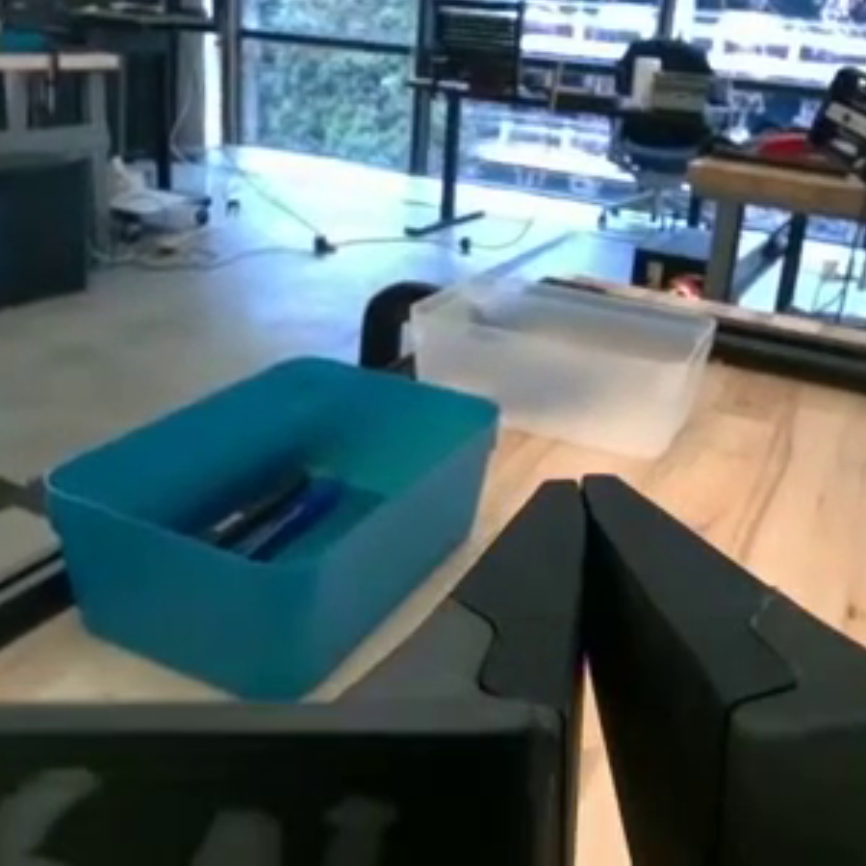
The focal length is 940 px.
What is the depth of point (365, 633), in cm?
38.3
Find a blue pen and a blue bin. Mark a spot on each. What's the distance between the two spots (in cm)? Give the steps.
Blue pen: pixel (316, 503), depth ~ 48.5 cm
Blue bin: pixel (243, 622), depth ~ 32.2 cm
Gap across the image ~ 1.6 cm
Depth gap = 48.5 - 32.2 = 16.3 cm
Straight-line distance = sqrt(gap across the image**2 + depth gap**2) = sqrt(1.6**2 + 16.3**2) = 16.4 cm
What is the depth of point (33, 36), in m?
3.300
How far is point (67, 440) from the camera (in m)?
2.220
